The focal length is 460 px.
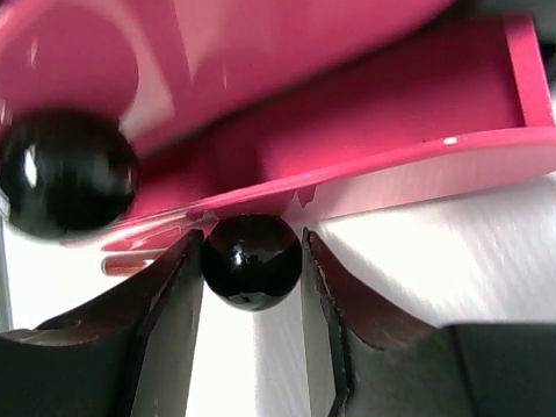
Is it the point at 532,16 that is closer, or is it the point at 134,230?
the point at 532,16

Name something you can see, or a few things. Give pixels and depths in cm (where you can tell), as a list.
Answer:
- lowest pink drawer (389,156): 9.3 cm
- reddish stick (139,260)

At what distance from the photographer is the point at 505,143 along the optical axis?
84mm

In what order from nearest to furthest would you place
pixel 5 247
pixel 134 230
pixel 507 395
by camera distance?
pixel 507 395, pixel 134 230, pixel 5 247

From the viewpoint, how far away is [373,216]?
0.150 metres

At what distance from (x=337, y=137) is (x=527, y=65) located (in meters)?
0.066

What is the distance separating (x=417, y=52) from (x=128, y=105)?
84 mm

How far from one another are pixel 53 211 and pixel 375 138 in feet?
0.311

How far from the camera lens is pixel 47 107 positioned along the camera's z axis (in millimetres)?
100

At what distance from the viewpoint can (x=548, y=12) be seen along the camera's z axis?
92 mm

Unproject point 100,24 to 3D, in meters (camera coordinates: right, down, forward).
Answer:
(-0.031, -0.032, 0.078)

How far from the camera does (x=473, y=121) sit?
12.5cm

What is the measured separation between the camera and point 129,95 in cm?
10.3

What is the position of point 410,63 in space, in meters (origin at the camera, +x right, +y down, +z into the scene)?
(0.039, -0.043, 0.134)

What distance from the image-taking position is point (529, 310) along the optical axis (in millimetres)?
120

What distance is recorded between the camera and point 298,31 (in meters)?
0.089

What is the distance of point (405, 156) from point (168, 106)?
59mm

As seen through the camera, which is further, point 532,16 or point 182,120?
point 182,120
